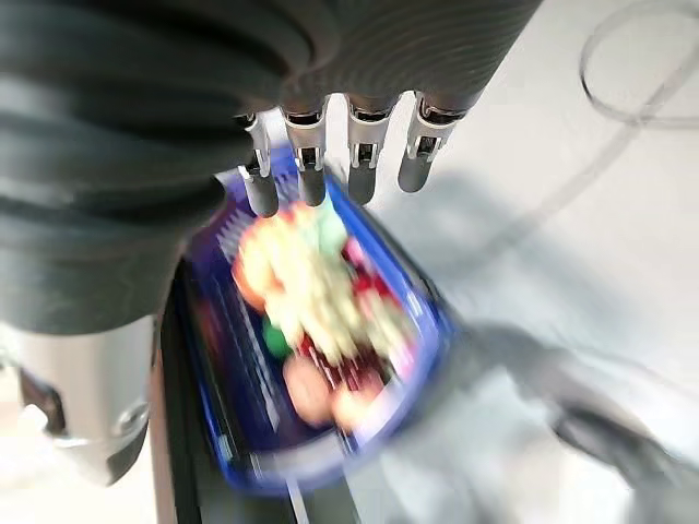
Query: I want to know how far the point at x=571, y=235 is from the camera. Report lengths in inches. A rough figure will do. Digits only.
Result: 25
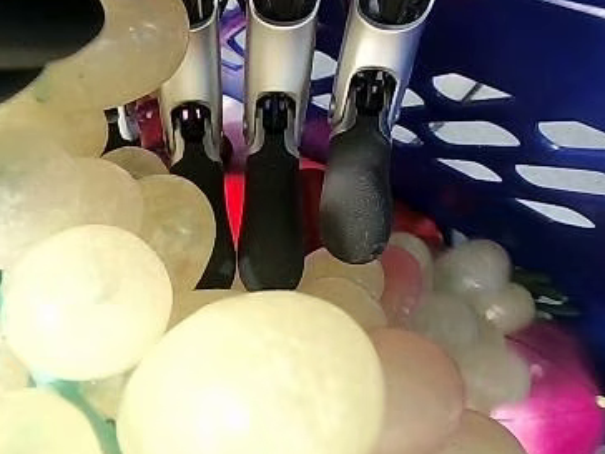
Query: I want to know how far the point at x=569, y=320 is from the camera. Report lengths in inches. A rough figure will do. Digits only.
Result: 8
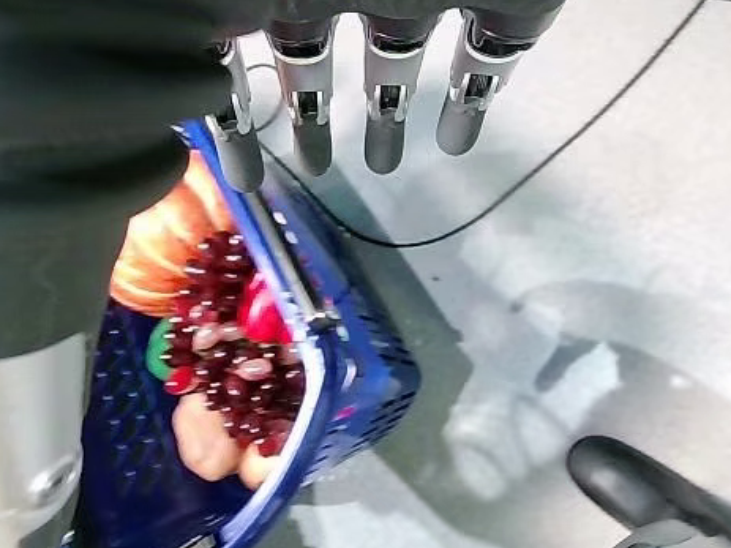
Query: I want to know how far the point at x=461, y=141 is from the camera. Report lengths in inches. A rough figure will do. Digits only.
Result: 7
